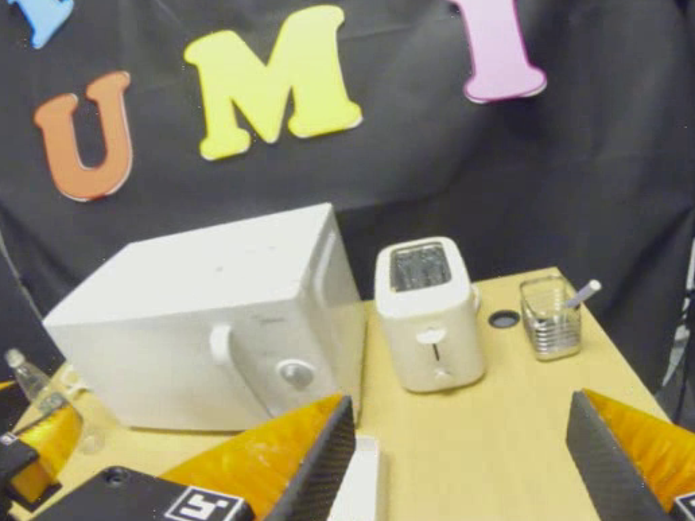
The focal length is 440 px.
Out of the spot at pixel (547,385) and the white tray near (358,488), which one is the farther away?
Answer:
The spot at pixel (547,385)
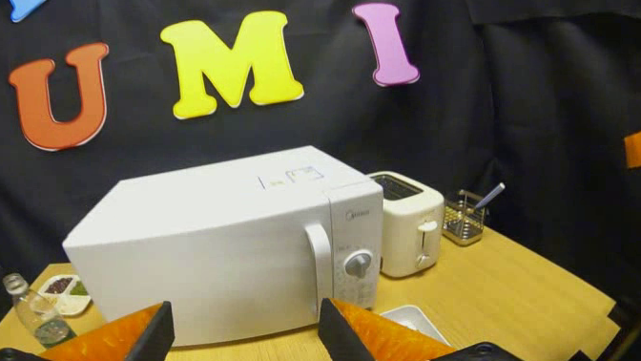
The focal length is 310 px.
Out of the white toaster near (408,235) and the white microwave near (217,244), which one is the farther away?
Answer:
The white toaster
